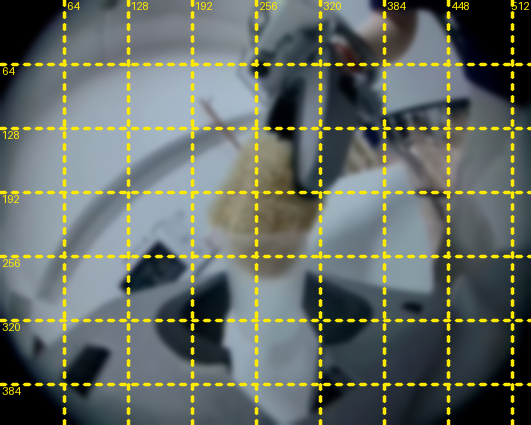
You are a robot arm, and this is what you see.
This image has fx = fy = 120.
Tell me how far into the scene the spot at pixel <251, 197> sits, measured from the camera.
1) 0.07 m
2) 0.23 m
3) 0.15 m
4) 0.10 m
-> 1) 0.07 m
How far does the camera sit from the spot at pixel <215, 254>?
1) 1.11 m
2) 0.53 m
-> 2) 0.53 m
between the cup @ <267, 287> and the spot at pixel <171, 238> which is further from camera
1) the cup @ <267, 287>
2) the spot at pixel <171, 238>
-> 2) the spot at pixel <171, 238>
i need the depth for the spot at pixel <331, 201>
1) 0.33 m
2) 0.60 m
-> 1) 0.33 m
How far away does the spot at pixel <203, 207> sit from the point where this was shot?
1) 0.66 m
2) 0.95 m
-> 2) 0.95 m
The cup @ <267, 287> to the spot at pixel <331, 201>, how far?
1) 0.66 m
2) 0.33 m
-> 2) 0.33 m
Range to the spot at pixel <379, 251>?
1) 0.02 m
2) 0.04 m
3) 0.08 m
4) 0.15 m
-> 4) 0.15 m
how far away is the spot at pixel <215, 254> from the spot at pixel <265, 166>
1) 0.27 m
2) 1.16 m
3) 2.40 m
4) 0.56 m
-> 4) 0.56 m
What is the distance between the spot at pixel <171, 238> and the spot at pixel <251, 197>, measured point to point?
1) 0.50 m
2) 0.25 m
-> 1) 0.50 m
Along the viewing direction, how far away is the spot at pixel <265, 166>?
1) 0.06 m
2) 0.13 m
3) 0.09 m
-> 1) 0.06 m
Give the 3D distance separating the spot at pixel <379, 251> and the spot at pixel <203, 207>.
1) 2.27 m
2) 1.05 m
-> 2) 1.05 m
